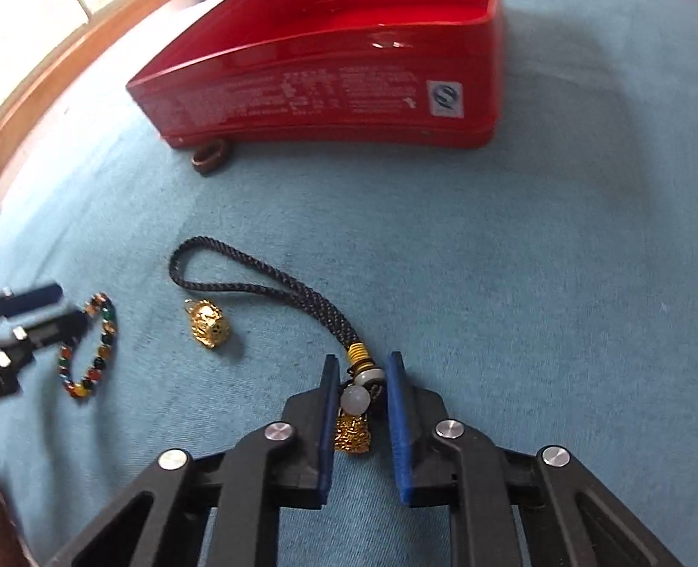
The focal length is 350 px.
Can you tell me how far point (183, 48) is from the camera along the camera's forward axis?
0.722 ft

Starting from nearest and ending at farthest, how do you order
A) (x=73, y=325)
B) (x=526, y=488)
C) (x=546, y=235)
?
(x=526, y=488) → (x=546, y=235) → (x=73, y=325)

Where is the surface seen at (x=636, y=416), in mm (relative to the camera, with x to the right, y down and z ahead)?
(102, 49, 87)

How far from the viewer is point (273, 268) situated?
0.506 ft

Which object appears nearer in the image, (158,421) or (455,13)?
(158,421)

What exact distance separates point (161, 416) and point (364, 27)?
0.633ft

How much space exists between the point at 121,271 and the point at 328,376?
167mm

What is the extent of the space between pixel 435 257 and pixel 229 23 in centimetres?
30.6

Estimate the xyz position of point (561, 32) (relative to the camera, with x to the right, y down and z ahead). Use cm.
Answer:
(17.1, -20.4, 18.8)

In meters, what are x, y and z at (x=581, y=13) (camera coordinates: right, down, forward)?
(0.217, -0.253, 0.197)

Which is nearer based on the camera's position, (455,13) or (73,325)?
(73,325)

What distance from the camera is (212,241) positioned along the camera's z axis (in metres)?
0.171

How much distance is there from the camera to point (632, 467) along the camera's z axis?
79mm

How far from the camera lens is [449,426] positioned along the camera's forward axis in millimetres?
78

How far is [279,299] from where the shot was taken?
0.149 m

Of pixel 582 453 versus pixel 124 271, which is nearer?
pixel 582 453

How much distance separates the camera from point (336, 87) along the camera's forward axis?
5.81 inches

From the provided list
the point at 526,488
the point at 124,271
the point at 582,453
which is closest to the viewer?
the point at 526,488

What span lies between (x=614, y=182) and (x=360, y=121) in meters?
0.131

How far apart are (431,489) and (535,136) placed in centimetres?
16.6

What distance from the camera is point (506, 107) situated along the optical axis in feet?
0.533

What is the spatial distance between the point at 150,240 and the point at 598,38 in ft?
1.218

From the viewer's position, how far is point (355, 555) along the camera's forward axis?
0.314 ft
